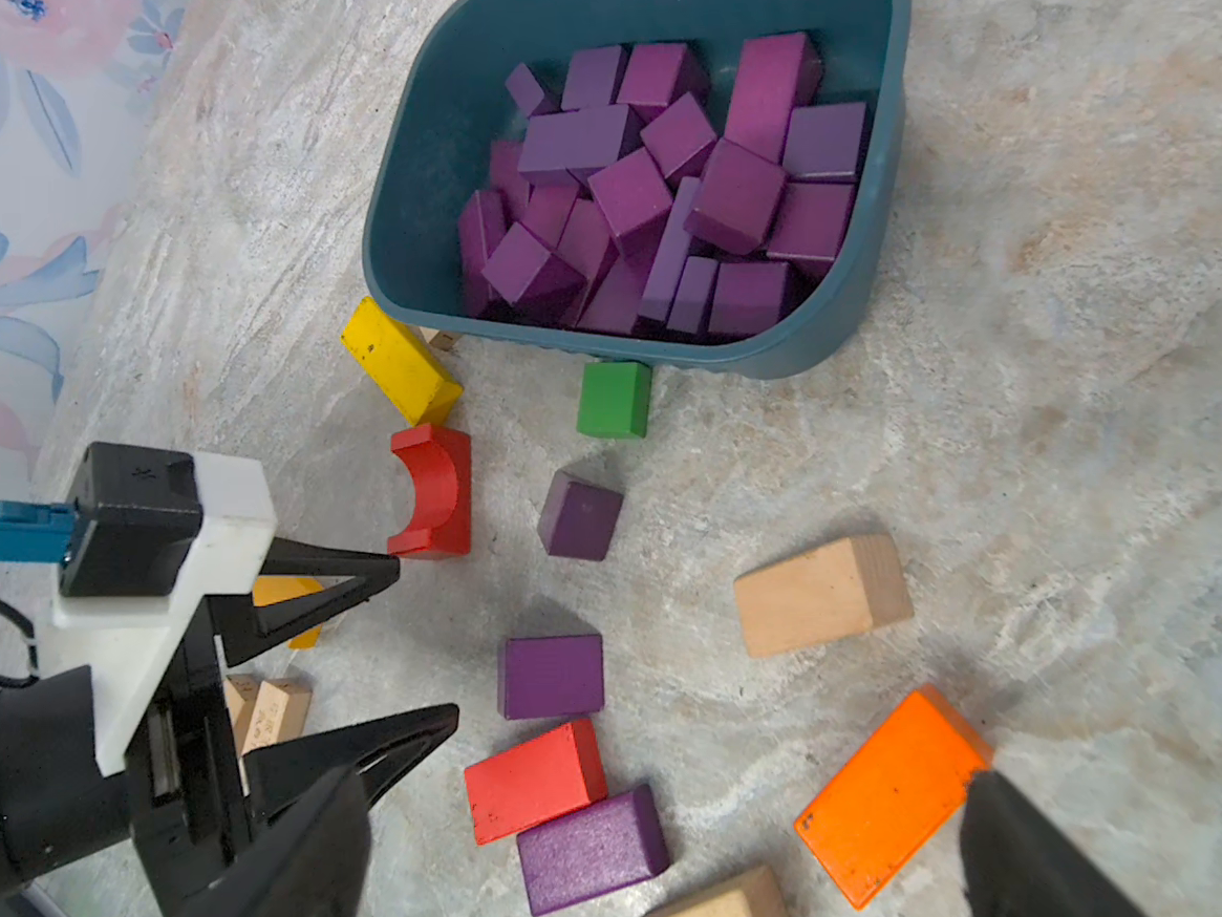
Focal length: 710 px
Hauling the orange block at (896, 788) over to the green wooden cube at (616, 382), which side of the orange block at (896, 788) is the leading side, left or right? left
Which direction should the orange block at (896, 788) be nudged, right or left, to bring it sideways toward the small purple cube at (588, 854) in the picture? left
